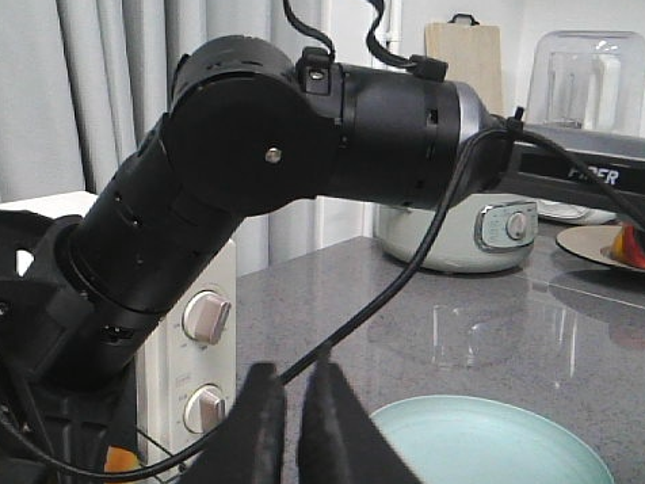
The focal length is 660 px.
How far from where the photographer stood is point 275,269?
0.96 metres

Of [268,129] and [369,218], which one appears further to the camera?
[369,218]

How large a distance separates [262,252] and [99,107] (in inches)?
13.84

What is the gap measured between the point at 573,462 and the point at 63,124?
629 millimetres

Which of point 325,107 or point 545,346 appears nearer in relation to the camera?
point 325,107

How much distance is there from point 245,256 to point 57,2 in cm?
44.5

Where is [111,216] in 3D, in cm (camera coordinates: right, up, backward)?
(-8.5, 1.0, -26.5)

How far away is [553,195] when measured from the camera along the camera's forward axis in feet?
0.92

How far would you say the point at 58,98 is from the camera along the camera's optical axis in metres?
0.75

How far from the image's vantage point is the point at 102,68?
0.78 meters

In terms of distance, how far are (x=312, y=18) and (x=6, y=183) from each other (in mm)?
526

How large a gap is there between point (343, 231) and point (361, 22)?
0.36m

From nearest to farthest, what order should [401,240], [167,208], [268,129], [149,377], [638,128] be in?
[268,129] → [167,208] → [149,377] → [401,240] → [638,128]

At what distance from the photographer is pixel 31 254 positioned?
29.3cm

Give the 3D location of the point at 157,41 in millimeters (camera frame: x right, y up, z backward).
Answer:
(-210, 256, -834)

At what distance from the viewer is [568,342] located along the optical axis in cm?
78.0

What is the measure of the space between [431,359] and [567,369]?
5.52 inches

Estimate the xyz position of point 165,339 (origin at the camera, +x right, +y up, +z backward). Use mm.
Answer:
(-108, -67, -456)

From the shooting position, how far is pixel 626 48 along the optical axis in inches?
50.15

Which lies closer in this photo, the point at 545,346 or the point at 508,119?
the point at 508,119

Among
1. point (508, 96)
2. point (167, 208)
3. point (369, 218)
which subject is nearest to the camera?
point (167, 208)

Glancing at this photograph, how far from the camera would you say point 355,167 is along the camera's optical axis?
254 millimetres

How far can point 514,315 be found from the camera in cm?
84.8
